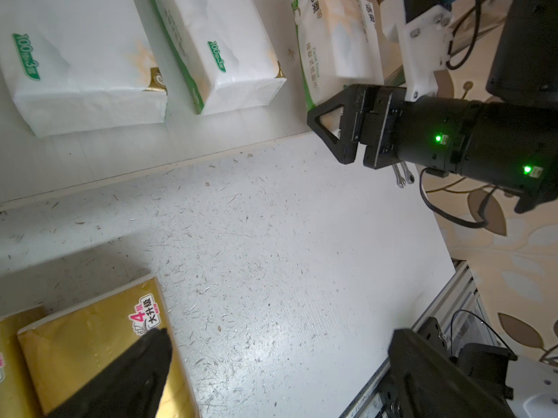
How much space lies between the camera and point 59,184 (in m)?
0.179

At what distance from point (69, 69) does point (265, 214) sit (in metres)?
0.235

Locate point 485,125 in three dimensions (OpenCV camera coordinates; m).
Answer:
(0.151, -0.058, 0.169)

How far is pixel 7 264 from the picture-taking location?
20.3cm

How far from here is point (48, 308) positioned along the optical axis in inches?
8.24

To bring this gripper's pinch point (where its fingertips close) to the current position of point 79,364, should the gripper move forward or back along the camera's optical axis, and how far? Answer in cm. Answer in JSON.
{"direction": "forward", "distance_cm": 6.5}

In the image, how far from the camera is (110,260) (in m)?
0.237

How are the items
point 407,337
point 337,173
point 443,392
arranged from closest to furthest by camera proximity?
point 443,392 < point 407,337 < point 337,173

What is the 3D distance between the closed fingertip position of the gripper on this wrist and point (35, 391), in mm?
182

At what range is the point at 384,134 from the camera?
0.209 m

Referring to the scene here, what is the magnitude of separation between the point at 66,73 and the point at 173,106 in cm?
9.1

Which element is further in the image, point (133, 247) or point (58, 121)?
point (133, 247)

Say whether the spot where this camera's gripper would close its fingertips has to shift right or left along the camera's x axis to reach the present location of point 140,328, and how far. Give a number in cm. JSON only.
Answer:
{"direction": "left", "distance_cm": 10.6}

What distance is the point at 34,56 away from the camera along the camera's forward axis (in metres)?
0.140

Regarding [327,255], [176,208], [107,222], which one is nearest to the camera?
[107,222]

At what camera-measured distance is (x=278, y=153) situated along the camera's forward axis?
14.39 inches

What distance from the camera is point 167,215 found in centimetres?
27.1

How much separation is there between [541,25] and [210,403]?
39.4 centimetres

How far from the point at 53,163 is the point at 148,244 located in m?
0.107

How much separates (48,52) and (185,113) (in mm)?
103

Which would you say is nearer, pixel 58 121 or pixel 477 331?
pixel 58 121

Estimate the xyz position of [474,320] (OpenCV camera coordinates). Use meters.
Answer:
(0.466, 0.250, 0.553)

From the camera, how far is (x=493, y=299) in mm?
570

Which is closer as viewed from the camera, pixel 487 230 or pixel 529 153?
pixel 529 153

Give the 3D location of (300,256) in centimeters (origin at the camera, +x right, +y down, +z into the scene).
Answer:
(3.2, 6.6, 34.9)

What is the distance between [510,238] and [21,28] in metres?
0.778

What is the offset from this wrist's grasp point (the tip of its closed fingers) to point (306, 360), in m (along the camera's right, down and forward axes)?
(0.037, 0.145, 0.225)
